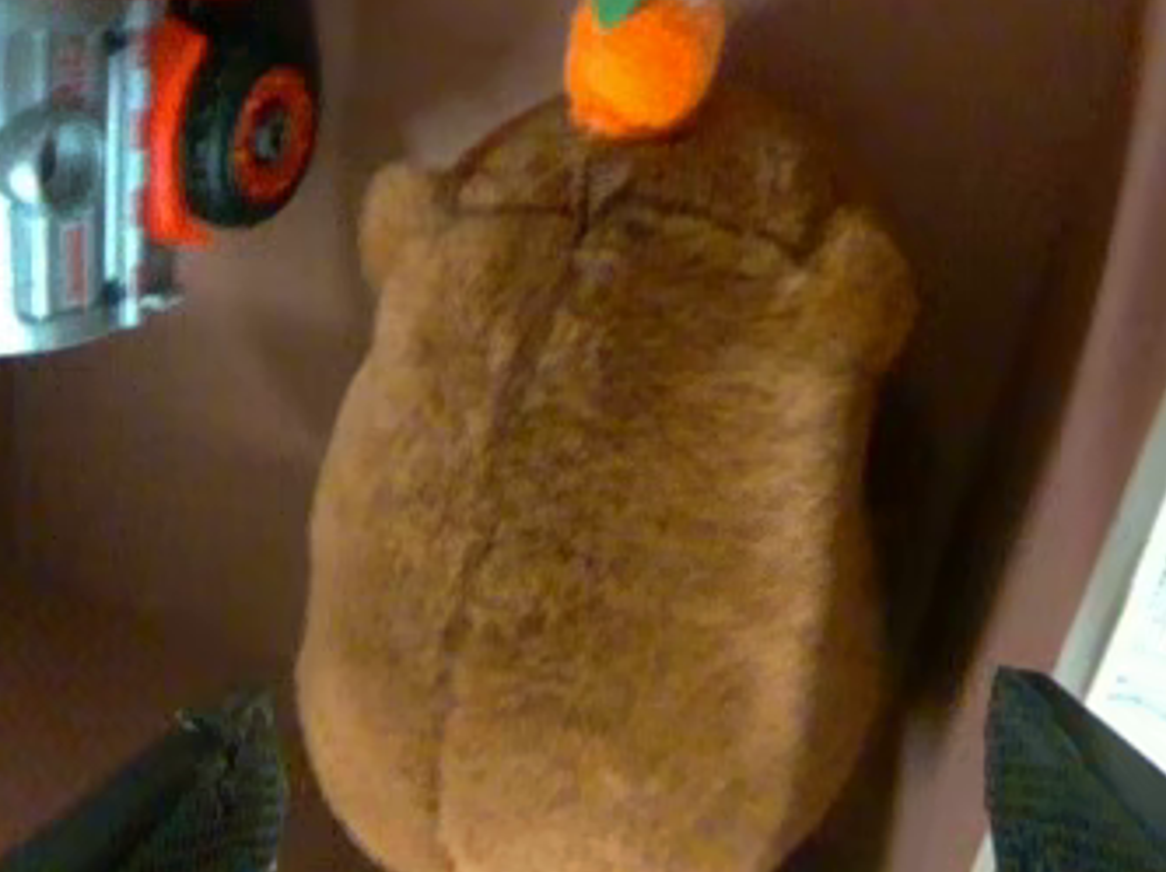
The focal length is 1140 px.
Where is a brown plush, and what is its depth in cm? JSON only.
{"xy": [593, 656], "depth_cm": 13.1}
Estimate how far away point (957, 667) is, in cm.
15.5
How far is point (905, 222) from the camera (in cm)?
18.2
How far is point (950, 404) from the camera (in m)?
0.187
